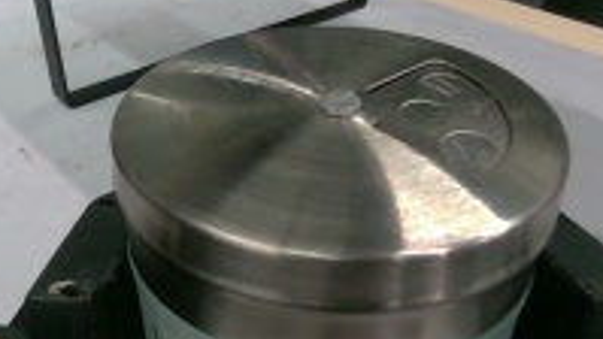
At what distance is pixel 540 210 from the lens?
63 mm

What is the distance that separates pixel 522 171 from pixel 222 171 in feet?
0.096

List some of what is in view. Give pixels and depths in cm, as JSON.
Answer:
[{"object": "brushed steel lid", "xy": [340, 158], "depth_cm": 6.5}]

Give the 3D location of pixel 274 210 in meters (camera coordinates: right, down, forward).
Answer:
(-0.003, 0.004, 0.058)

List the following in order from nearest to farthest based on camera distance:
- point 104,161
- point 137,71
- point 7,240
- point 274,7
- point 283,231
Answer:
point 283,231 → point 7,240 → point 104,161 → point 137,71 → point 274,7

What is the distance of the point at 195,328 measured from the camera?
63 millimetres

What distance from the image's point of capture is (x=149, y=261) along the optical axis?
0.064 meters

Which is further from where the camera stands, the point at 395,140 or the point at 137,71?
the point at 137,71

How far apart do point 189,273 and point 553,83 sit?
0.319 metres

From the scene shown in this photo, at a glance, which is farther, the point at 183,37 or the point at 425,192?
the point at 183,37

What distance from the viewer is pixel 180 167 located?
2.48 inches

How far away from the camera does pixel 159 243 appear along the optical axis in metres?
0.061

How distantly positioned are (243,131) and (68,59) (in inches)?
12.60

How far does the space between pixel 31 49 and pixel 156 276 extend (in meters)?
0.342

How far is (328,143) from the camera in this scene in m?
0.067

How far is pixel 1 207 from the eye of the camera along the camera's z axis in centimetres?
24.5

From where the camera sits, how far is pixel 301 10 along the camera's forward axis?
425 millimetres

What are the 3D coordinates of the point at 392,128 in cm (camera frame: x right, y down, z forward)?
(0.9, -0.4, 7.0)
